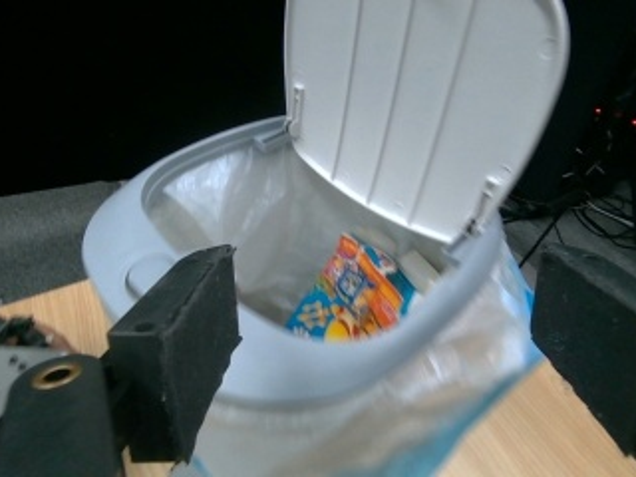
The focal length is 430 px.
[request] Which is further into the scene, the point at (x=299, y=104) or the point at (x=239, y=354)?
[reply] the point at (x=299, y=104)
[request] Which is nearer in depth, the point at (x=583, y=64) or the point at (x=344, y=225)?
[reply] the point at (x=344, y=225)
[request] Range to the point at (x=384, y=275)?
[reply] 0.306 meters
[request] Which is further into the scene, the point at (x=350, y=299) or the point at (x=535, y=456)?
[reply] the point at (x=535, y=456)
